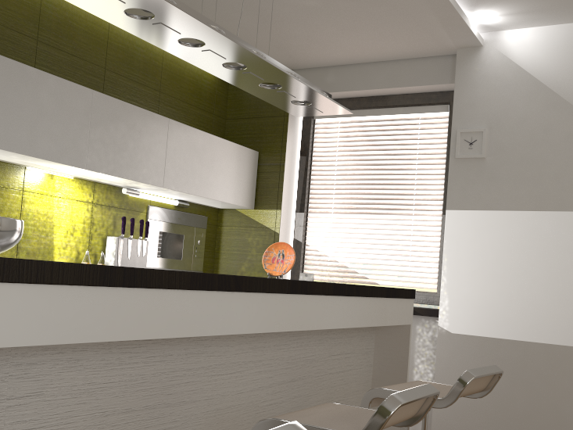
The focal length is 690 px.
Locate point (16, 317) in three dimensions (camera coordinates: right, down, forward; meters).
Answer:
(-0.60, 0.23, 1.52)

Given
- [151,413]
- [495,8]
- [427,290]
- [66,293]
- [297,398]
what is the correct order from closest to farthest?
[66,293]
[151,413]
[297,398]
[495,8]
[427,290]

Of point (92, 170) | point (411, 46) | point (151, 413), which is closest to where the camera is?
point (151, 413)

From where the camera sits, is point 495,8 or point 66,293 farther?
point 495,8

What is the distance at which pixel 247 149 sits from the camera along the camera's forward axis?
5.06 m

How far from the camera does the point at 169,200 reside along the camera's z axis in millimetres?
4763

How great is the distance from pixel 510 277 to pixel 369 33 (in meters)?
1.70

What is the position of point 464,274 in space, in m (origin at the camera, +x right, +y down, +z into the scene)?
(1.09, 0.37, 4.25)

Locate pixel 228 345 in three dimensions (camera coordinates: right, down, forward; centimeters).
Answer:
(-22, 50, 263)

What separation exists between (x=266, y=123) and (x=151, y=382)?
324cm

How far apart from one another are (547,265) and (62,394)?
301 centimetres

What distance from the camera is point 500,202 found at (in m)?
4.20

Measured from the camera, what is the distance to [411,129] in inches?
191

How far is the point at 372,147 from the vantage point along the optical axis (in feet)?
48.4

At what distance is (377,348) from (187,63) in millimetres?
2447

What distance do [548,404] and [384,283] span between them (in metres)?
1.35

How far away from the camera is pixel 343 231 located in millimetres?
5029

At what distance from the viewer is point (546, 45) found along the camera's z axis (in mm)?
4182

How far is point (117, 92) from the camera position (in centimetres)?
436

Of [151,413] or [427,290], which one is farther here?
[427,290]

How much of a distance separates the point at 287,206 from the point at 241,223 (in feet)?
1.25

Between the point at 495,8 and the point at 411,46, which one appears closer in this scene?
the point at 495,8

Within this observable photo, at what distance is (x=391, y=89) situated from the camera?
4.79 m
